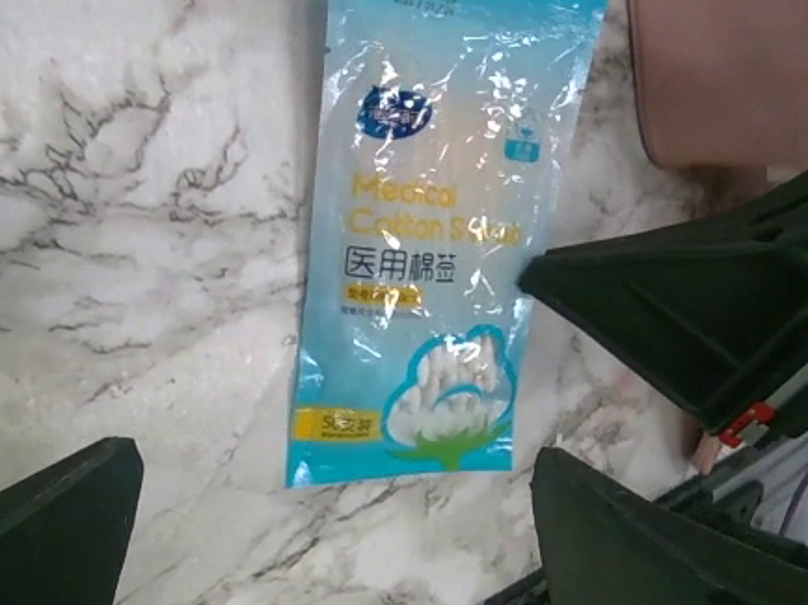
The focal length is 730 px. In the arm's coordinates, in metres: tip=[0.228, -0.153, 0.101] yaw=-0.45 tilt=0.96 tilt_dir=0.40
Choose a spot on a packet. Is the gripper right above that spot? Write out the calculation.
Packet: at (455, 60)
Going straight down, the gripper lands at: (131, 395)
Error right in the image: about 0.099 m
Error up in the image: about 0.099 m
Image right, in the arm's axes = (cos(yaw), sin(yaw)) = (cos(-0.45), sin(-0.45)) = (0.900, -0.435)
Image up, in the arm's axes = (-sin(yaw), cos(yaw)) = (0.435, 0.900)
Move = error right * image right + error up * image up = 0.099 * (0.900, -0.435) + 0.099 * (0.435, 0.900) = (0.132, 0.046) m
New position = tip + move = (0.228, -0.153) + (0.132, 0.046) = (0.360, -0.107) m
Distance to move = sqrt(0.132^2 + 0.046^2) = 0.140 m
Lined up (within 0.02 m)? 0.140 >= 0.02, so no
